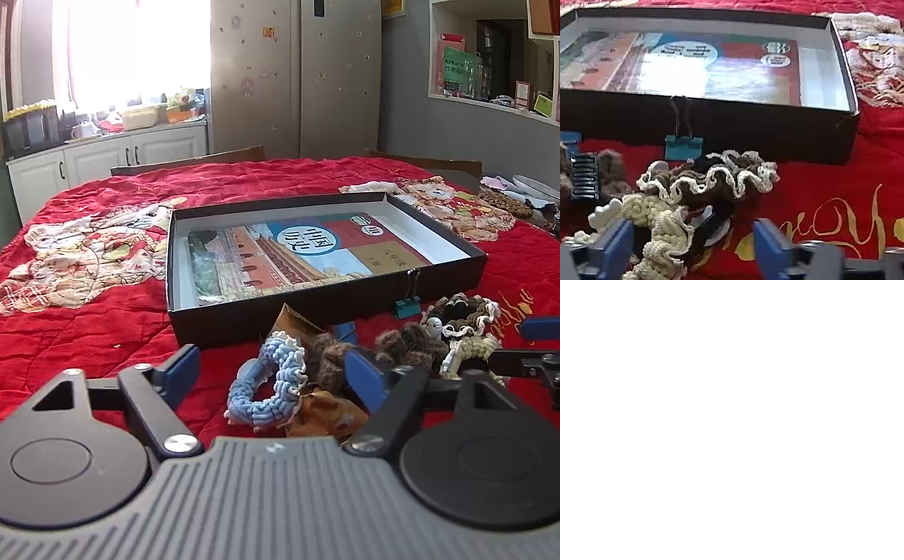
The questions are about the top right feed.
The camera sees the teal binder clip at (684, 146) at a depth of 0.26 m.
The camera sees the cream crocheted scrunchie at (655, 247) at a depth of 0.16 m.
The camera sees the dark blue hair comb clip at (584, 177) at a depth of 0.21 m.
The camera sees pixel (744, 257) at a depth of 0.19 m.
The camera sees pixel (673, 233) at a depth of 0.17 m.
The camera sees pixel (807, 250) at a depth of 0.09 m.
